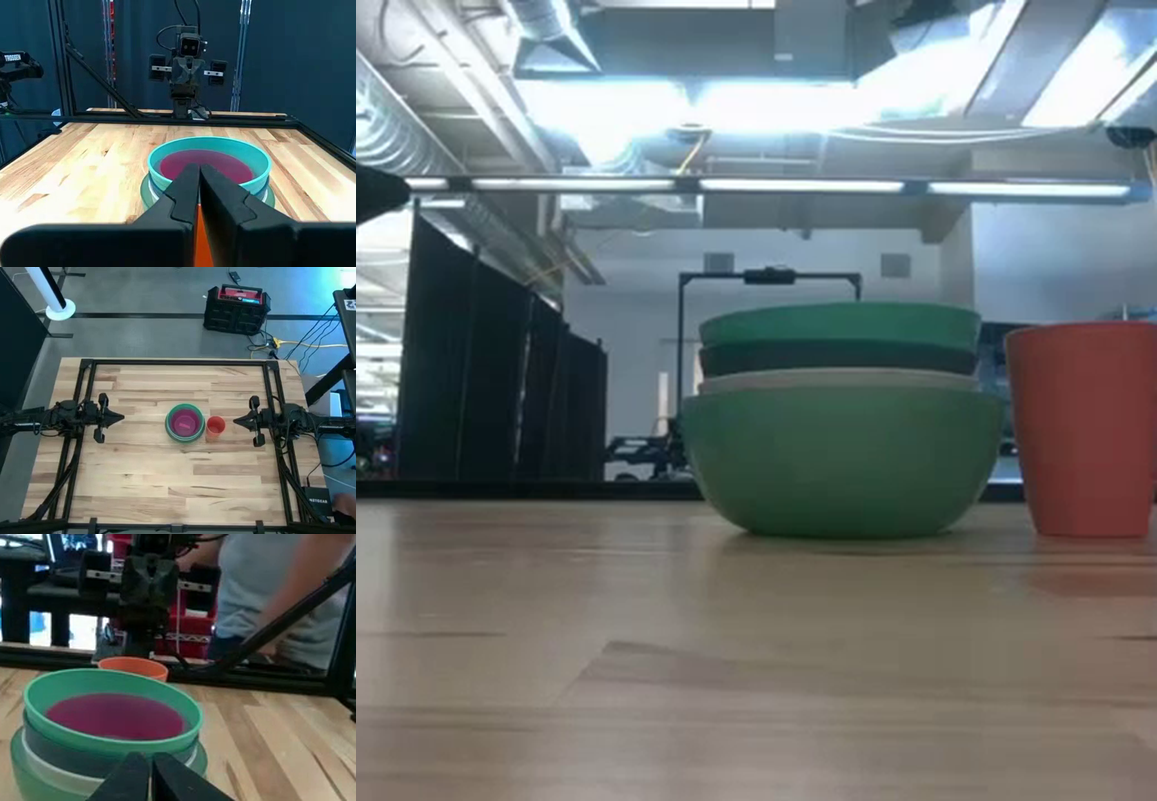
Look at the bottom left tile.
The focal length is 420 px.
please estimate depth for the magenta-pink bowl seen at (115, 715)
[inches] ~16.4 inches
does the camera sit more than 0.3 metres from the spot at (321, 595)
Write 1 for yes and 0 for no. 1
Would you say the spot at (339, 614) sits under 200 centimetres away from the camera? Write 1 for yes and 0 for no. 1
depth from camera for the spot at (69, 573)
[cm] ~104.2 centimetres
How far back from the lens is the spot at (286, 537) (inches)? ~38.6 inches
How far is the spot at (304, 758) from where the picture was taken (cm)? ~56.5 centimetres
